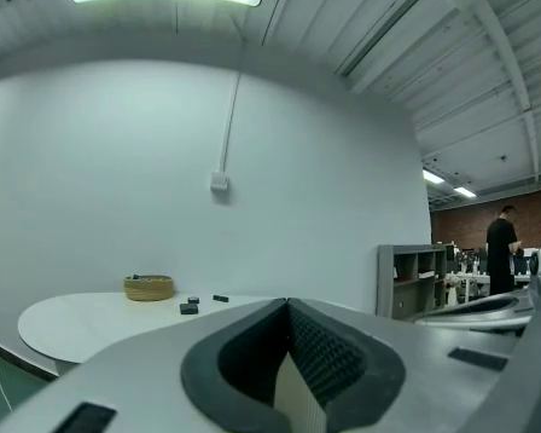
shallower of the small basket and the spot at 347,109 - the small basket
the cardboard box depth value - no cardboard box in view
